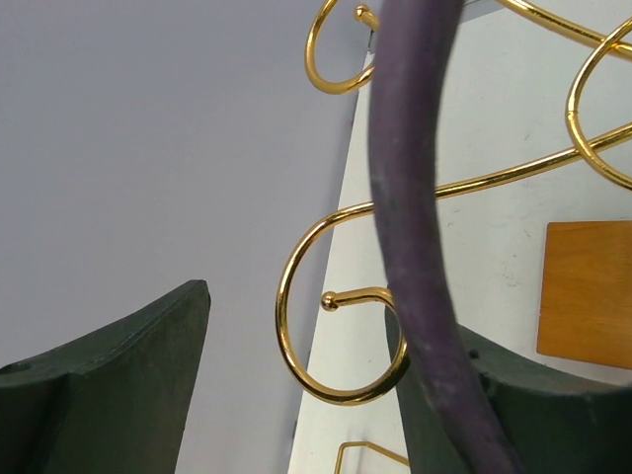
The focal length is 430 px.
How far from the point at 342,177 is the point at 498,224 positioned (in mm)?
237

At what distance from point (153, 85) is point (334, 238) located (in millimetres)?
294

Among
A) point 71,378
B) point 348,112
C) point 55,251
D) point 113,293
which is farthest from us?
point 348,112

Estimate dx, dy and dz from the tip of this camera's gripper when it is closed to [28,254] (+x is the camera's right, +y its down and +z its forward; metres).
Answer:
(-0.216, -0.005, 0.176)

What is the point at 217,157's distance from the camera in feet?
1.520

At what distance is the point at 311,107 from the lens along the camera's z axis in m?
0.580

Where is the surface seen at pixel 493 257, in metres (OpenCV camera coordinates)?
(0.182, 0.021, 0.439)

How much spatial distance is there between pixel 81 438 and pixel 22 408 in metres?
0.018

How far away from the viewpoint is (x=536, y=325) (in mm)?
394

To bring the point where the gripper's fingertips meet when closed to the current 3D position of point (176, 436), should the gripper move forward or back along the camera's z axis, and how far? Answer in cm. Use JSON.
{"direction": "back", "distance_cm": 3.5}

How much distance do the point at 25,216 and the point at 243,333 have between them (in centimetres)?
25.1

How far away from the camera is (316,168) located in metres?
0.586

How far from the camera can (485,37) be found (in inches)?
20.68

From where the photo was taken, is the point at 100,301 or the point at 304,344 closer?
the point at 100,301

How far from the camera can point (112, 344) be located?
87 millimetres

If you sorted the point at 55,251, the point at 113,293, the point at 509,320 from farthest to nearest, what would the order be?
1. the point at 509,320
2. the point at 113,293
3. the point at 55,251

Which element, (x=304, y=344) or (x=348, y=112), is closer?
(x=304, y=344)

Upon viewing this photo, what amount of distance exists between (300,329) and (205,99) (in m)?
0.304

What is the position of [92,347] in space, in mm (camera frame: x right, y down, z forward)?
(-45, 22, 85)

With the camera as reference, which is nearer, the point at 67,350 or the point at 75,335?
the point at 67,350

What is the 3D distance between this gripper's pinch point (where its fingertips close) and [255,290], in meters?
0.362

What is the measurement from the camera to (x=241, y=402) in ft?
1.590

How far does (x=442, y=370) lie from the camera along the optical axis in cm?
6.6

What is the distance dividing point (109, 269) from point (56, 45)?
0.188 metres

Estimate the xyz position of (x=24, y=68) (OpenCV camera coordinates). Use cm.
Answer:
(-22.5, -13.0, 32.4)

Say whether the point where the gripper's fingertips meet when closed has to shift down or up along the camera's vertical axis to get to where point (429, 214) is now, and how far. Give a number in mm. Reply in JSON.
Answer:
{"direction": "up", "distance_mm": 22}

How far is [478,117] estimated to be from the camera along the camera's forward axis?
0.498 m
